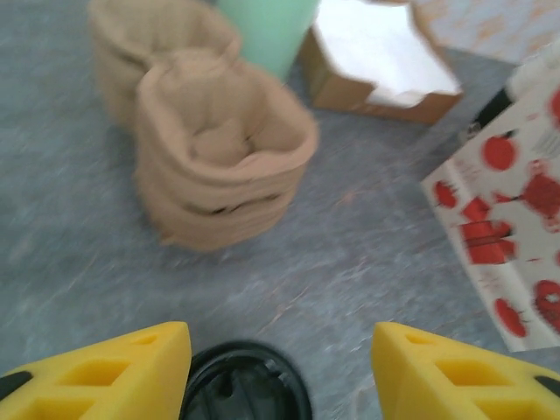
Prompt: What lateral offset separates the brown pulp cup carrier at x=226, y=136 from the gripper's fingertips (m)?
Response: left by 0.043 m

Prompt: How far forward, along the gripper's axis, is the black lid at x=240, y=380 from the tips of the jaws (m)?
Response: about 0.081 m

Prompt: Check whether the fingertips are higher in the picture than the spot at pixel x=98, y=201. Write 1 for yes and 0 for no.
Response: 0

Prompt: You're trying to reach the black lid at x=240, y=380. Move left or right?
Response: left

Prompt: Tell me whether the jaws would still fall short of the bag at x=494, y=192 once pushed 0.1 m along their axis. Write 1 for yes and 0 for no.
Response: 1

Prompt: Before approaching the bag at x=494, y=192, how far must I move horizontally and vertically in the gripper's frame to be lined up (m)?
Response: right by 0.217 m, down by 0.063 m

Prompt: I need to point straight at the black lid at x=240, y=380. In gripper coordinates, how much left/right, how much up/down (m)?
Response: left by 0.025 m, down by 0.121 m

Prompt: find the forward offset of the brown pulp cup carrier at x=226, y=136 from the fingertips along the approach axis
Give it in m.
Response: about 0.197 m

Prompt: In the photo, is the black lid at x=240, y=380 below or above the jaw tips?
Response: below

